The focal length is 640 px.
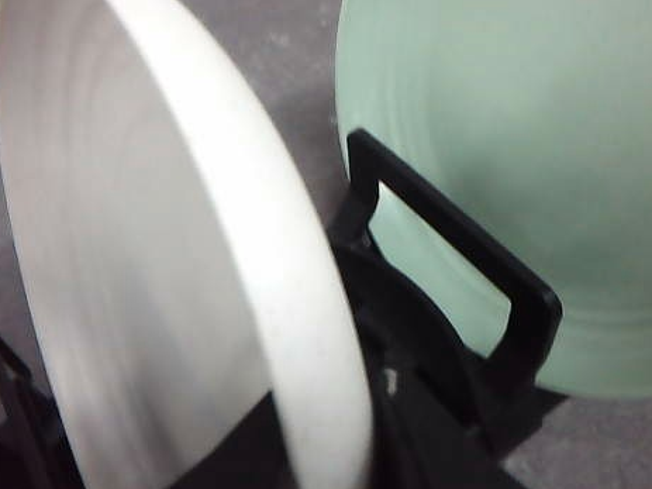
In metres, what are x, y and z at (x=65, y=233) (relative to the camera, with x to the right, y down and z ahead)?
(-0.094, -0.004, 0.235)

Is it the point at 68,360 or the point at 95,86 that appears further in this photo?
the point at 68,360

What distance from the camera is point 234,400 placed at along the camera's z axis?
0.164 m

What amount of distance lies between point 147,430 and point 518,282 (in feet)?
0.422

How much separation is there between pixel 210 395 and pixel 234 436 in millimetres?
82

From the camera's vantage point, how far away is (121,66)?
169mm

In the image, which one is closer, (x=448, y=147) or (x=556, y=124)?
(x=556, y=124)

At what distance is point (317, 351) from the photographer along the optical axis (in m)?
0.082

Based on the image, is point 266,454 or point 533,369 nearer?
point 266,454

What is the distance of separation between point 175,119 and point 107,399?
0.170 metres

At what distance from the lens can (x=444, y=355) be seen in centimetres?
24.5

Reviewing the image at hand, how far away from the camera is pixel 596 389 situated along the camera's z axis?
0.212 m

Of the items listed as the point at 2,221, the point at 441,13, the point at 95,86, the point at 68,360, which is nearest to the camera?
the point at 95,86

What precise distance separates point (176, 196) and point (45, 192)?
0.274ft

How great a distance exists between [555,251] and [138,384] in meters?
0.157

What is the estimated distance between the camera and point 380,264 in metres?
0.271

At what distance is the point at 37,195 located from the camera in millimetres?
233

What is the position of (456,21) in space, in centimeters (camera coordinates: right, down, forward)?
(5.4, -9.2, 25.9)

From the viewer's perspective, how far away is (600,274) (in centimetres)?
22.5

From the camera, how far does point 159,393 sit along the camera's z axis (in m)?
0.205

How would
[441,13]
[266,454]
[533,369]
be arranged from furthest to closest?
[441,13] > [533,369] > [266,454]

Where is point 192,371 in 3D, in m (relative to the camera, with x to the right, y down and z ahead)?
(-0.038, 0.036, 0.184)
